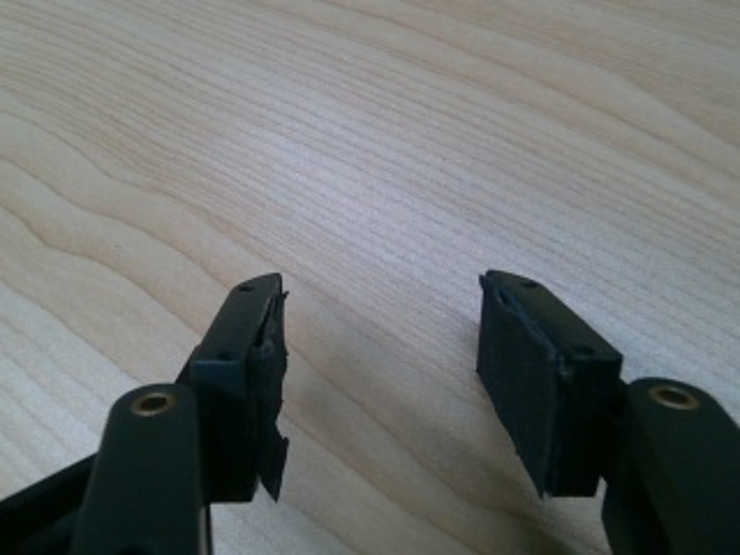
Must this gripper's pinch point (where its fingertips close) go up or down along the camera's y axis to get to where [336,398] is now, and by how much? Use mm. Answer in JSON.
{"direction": "down", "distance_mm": 19}

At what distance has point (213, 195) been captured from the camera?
5.55 inches

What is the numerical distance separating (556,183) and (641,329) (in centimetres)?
4.1

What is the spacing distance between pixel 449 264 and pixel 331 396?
0.042 metres

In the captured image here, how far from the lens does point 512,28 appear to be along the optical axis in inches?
6.04

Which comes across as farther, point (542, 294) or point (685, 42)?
point (685, 42)

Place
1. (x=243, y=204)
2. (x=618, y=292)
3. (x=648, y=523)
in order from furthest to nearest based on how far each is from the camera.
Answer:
(x=243, y=204)
(x=618, y=292)
(x=648, y=523)

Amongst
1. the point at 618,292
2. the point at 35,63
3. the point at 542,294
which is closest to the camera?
the point at 542,294

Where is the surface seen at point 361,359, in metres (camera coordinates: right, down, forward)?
(-0.002, 0.019, 0.116)

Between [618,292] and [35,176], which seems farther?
[35,176]

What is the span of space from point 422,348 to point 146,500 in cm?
7.6

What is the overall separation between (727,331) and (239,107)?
14.0 cm

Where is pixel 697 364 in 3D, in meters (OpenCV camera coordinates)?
(0.068, 0.018, 0.108)

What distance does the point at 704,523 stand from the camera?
1.91 inches

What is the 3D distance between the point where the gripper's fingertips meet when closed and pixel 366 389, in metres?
0.017

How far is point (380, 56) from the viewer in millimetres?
156

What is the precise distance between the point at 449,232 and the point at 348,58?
0.070 meters

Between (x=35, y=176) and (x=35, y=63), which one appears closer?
(x=35, y=176)

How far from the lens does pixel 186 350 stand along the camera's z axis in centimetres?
12.2

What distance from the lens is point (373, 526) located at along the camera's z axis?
0.101m

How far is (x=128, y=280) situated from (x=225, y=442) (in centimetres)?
8.0

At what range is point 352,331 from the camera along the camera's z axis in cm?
11.9

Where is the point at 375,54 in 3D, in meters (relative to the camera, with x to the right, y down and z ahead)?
(0.002, -0.069, 0.156)

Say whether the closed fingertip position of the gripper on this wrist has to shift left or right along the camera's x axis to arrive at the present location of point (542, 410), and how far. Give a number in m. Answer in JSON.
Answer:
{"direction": "right", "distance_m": 0.023}

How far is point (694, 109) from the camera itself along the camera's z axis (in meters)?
0.134

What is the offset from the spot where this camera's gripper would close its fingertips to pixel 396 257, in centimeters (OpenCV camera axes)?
(0.4, -1.3, 1.4)

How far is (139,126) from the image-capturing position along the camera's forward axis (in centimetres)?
15.6
